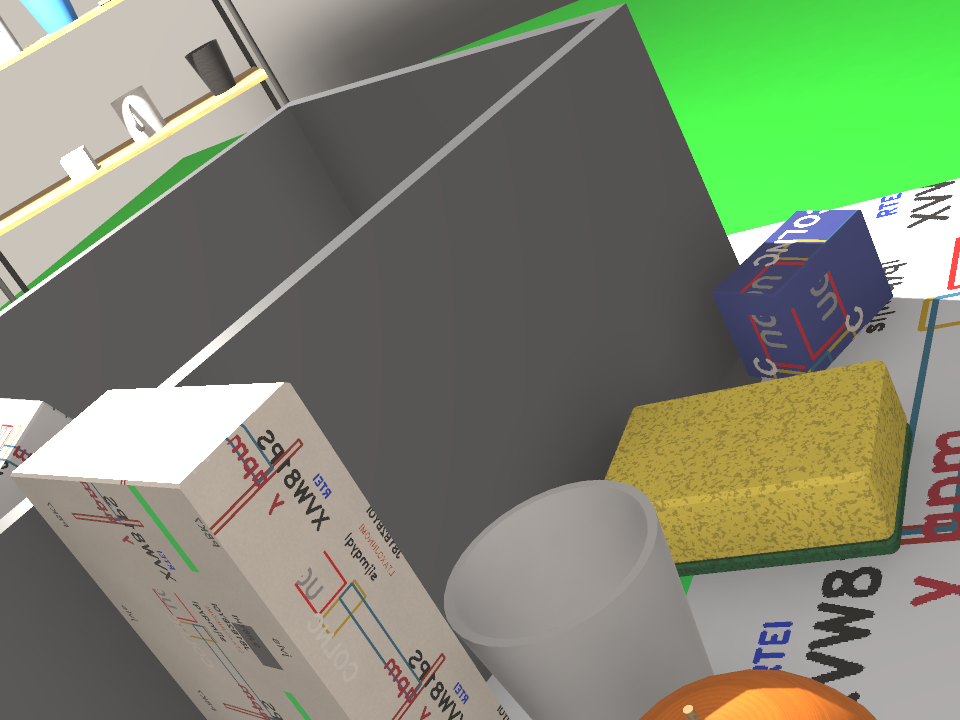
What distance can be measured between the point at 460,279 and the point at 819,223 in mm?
183

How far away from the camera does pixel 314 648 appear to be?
28.6 centimetres

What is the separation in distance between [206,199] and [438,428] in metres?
0.278

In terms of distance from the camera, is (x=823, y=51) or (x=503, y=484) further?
(x=823, y=51)

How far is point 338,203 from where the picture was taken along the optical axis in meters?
0.707

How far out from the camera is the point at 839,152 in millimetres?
2557

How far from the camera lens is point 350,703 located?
294mm

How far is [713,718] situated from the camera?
0.911ft

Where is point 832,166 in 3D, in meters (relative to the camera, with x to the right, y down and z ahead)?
(0.753, -0.413, 2.515)

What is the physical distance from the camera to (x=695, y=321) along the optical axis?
1.755ft

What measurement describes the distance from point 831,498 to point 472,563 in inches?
5.02

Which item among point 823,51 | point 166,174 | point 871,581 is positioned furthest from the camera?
point 166,174

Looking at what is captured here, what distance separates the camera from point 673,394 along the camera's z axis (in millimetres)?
524

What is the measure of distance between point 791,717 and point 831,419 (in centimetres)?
17.0

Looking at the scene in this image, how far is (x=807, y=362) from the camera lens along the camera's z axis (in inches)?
19.96

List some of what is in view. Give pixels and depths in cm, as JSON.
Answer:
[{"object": "box", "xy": [804, 294], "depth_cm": 50.2}]

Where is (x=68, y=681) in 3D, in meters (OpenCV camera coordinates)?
(-0.119, 0.093, 0.339)

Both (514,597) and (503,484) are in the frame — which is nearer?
(514,597)
